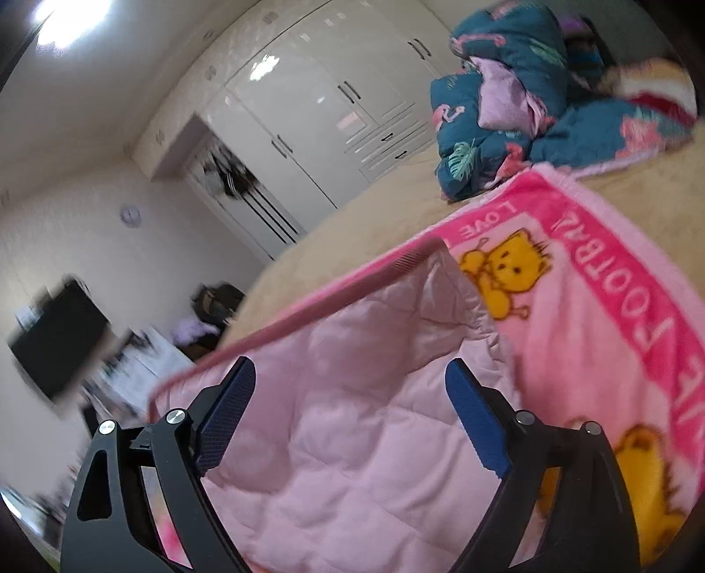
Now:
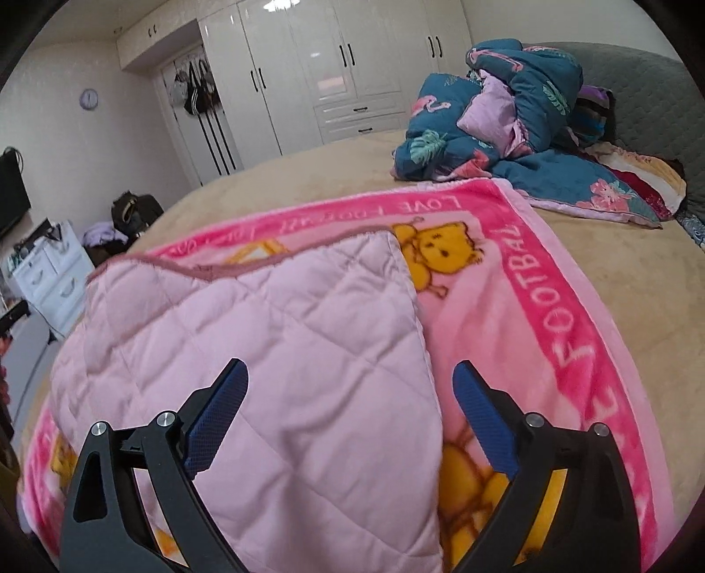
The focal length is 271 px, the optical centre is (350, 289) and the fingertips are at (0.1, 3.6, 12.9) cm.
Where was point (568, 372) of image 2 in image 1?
[652, 355]
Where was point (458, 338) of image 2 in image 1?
[548, 355]
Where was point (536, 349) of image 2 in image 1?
[619, 342]
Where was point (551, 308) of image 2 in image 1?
[626, 292]
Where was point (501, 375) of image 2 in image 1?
[592, 380]
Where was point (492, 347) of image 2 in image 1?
[579, 354]
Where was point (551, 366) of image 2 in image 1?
[635, 355]
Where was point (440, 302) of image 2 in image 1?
[525, 324]
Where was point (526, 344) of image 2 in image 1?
[610, 340]
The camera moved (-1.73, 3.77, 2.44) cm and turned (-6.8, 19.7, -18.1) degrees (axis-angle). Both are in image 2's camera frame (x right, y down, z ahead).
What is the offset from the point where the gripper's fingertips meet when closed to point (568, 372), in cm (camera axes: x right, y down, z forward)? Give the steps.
Match in image 1: (652, 355)
Lens distortion: too large to triangulate
Estimated depth ≈ 19.2 cm
Right of the camera ≈ 21.3 cm
Down from the camera ≈ 8.1 cm
From the fingertips = (right, down, depth) - fingertips = (21.3, 8.1, 19.2) - (0.1, 3.6, 12.9) = (21.2, 4.5, 6.3) cm
Between the fingers? no
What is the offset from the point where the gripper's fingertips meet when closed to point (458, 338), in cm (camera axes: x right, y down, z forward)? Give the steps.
Match in image 1: (548, 355)
Lens distortion: too large to triangulate
Estimated depth ≈ 25.9 cm
Right of the camera ≈ 11.1 cm
Down from the camera ≈ 5.0 cm
From the fingertips = (right, down, depth) - fingertips = (11.1, 5.0, 25.9) - (0.1, 3.6, 12.9) = (11.0, 1.4, 13.0) cm
Between the fingers? no
